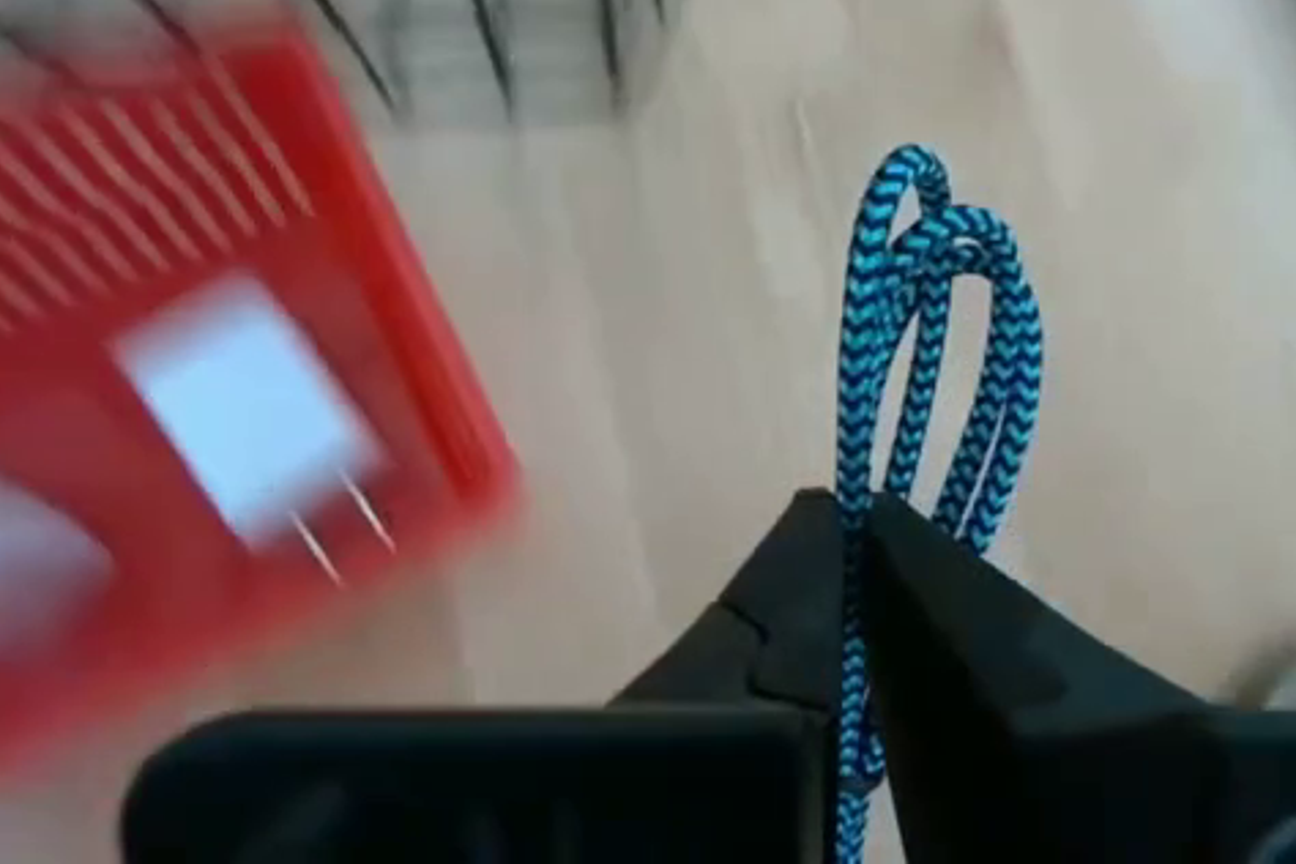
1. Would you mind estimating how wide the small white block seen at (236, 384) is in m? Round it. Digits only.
0.03
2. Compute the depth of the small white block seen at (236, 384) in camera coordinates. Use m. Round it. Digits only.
0.19
